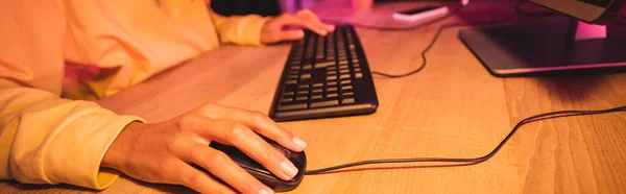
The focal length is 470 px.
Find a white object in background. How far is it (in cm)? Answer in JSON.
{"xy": [422, 15], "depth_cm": 116.8}
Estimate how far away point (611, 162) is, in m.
0.503
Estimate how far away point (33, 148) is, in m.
0.569
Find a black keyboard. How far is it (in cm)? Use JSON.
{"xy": [324, 78], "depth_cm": 71.5}
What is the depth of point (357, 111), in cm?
63.4
